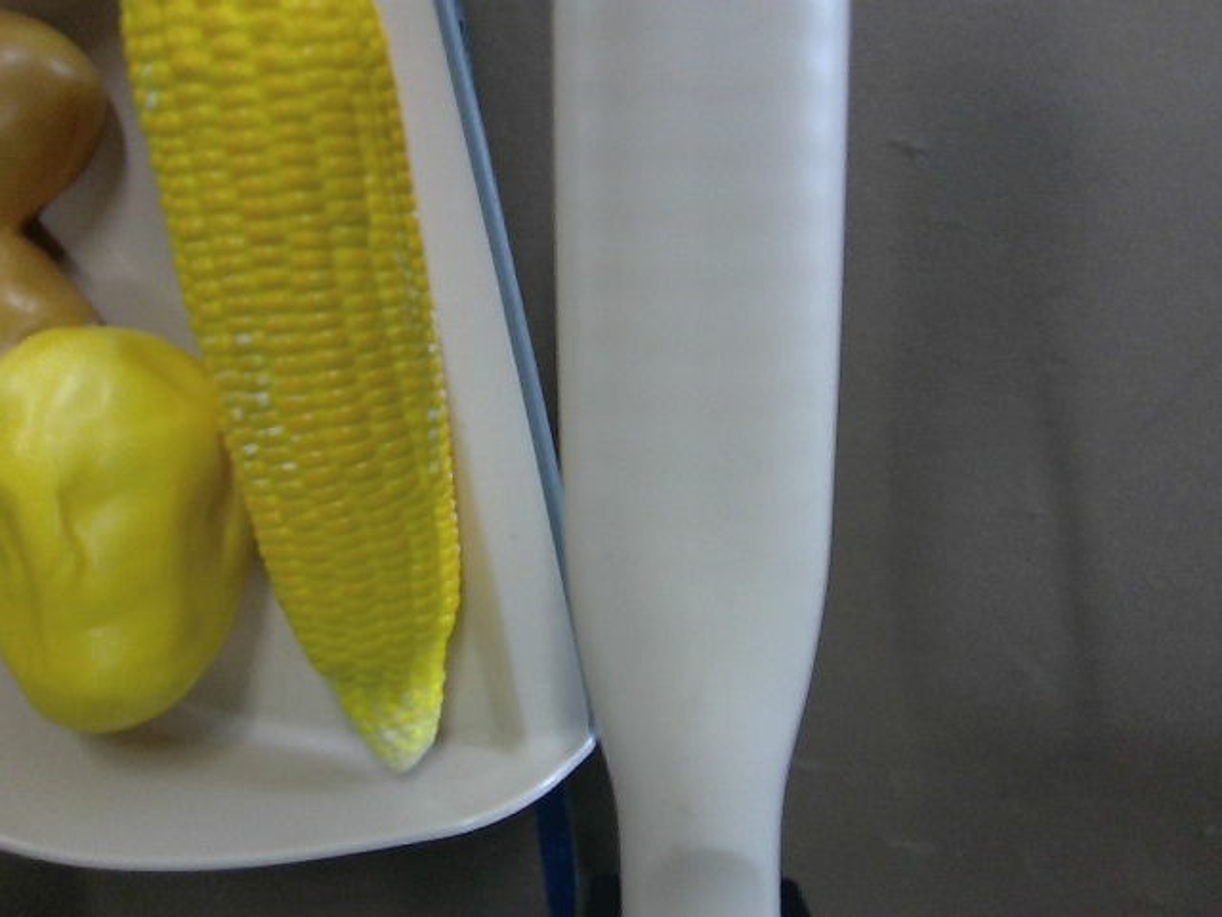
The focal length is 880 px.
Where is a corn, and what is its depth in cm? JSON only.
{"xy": [264, 96], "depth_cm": 14.7}
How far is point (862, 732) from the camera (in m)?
0.234
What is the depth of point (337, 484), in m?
0.179
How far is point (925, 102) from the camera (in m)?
0.210
